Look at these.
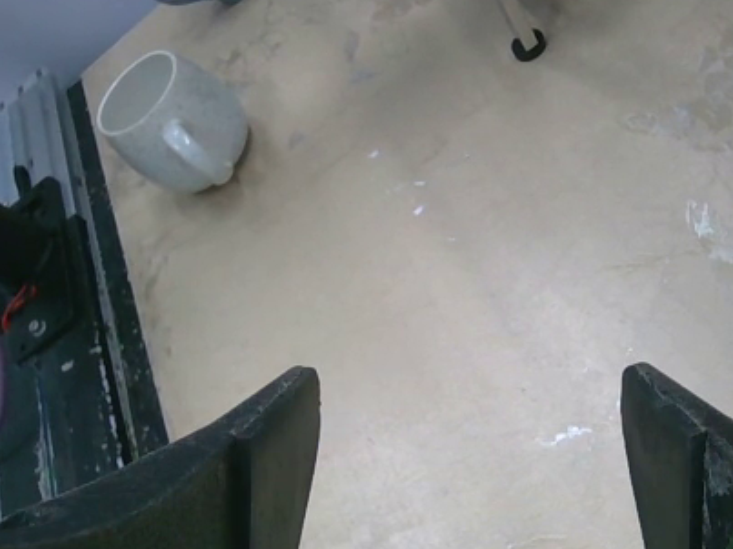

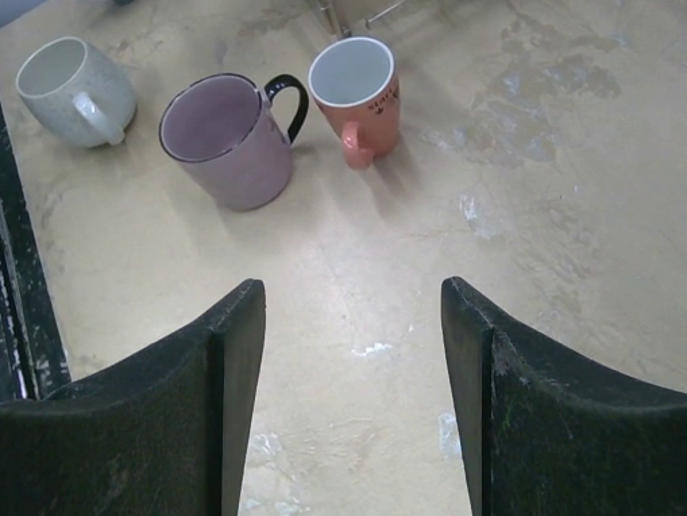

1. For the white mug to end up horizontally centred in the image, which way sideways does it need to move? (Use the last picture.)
Right.
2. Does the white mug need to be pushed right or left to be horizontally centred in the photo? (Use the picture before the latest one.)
Right.
